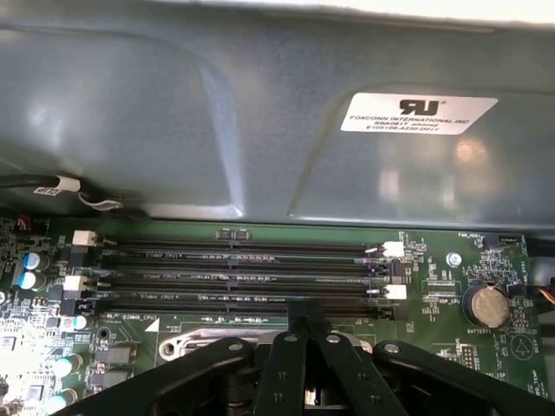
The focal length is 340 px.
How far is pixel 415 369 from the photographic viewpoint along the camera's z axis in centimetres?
9.6

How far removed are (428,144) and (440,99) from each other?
23 millimetres

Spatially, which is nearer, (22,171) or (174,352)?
(22,171)

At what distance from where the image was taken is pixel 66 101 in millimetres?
79

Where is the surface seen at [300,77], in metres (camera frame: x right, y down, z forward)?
(0.004, -0.025, 0.063)

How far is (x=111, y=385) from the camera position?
15.0 cm

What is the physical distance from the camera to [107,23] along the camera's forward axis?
52 mm

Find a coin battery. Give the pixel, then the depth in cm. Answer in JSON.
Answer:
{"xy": [487, 306], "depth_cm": 17.1}

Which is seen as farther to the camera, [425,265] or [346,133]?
[425,265]

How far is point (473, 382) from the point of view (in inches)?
3.34

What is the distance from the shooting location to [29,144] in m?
0.10

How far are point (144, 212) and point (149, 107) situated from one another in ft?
0.34

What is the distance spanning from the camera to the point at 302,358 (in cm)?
9.8

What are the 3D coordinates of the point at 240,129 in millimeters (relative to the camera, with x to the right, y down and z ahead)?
(-9, -20, 84)

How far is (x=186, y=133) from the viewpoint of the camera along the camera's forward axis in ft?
0.30

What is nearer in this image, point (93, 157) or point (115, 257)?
point (93, 157)

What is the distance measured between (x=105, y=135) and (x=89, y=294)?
3.52 inches

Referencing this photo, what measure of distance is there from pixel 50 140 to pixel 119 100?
39 millimetres
